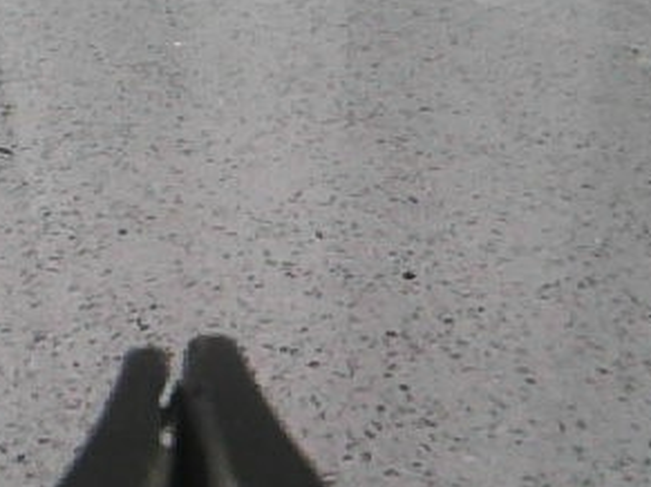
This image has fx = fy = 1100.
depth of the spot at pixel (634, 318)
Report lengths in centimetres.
27.7
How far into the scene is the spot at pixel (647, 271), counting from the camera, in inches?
11.6
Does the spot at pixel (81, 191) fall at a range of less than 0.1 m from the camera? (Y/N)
N
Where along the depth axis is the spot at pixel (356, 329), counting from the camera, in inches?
10.4
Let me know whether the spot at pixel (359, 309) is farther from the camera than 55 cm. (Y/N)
N
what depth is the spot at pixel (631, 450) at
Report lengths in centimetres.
23.9
